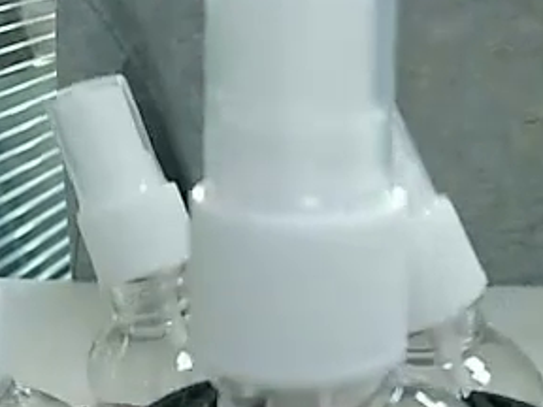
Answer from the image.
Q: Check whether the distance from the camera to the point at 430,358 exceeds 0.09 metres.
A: Yep
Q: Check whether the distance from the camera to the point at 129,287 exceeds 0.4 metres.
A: Nope
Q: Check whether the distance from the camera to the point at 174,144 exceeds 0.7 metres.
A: Nope
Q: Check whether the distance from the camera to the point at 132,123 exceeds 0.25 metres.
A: Nope
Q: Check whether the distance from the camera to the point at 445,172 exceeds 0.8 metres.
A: Nope
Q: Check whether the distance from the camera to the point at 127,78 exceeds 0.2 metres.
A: Yep
